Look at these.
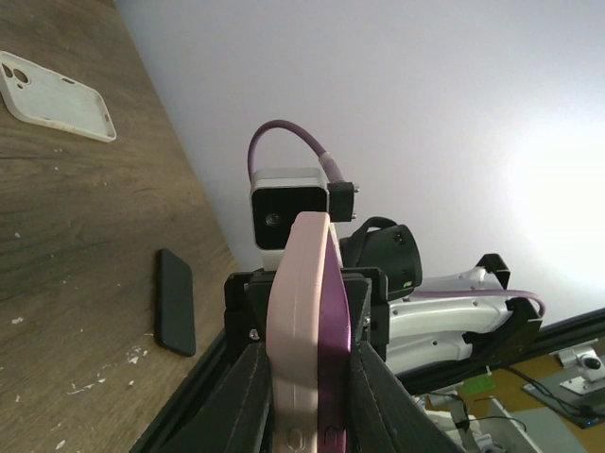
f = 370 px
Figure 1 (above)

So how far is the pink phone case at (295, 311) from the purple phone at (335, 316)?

Around 1.0cm.

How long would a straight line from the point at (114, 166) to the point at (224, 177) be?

Around 30.5cm.

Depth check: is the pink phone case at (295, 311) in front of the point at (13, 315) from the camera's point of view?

Yes.

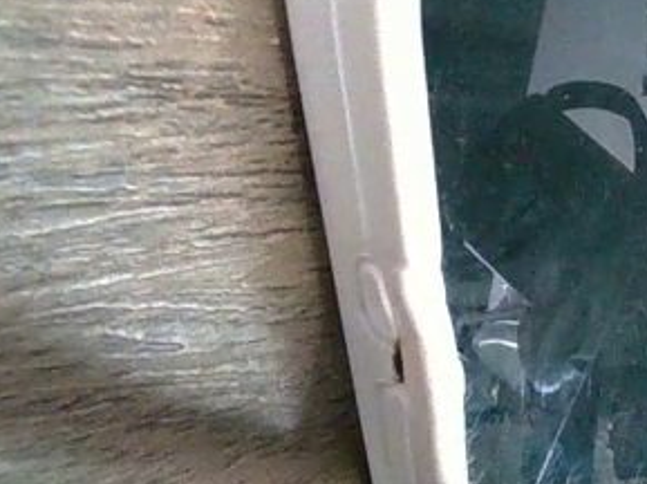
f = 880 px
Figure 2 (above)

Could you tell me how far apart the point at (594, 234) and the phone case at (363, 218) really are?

Around 2.9cm.

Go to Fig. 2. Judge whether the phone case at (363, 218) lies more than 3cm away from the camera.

Yes.

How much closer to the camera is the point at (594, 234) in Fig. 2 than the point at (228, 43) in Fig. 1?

66.5cm.

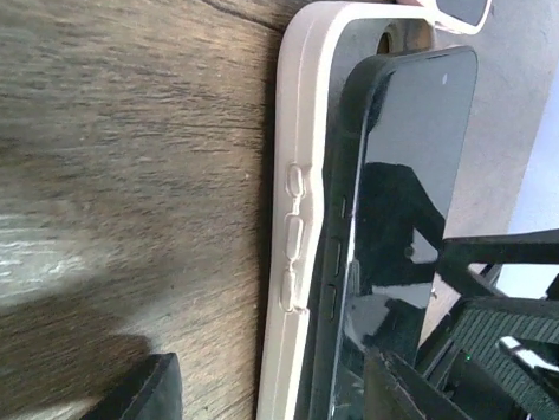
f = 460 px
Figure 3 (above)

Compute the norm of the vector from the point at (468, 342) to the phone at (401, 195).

Around 6.0cm.

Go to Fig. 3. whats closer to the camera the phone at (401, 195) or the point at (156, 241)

The point at (156, 241).

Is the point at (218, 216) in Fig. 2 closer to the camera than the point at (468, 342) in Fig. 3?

Yes.

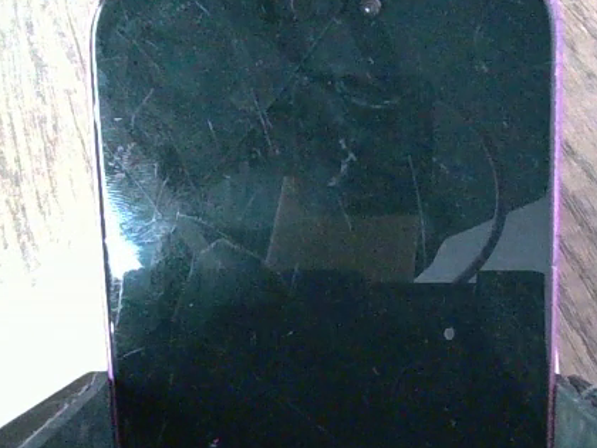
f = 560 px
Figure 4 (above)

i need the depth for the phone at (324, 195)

Around 8.5cm.

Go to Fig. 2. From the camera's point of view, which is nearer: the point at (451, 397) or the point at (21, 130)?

The point at (21, 130).

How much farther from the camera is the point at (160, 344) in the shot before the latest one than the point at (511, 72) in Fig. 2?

2.0cm.

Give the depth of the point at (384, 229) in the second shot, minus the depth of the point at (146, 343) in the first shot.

-35.8cm.

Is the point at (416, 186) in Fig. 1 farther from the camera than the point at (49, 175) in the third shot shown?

Yes.

